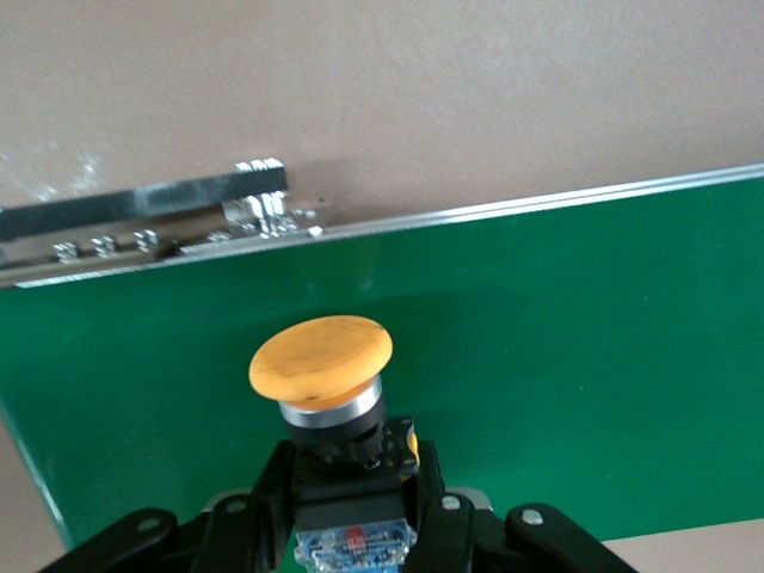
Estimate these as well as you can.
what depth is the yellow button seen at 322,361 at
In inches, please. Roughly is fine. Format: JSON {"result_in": 5}
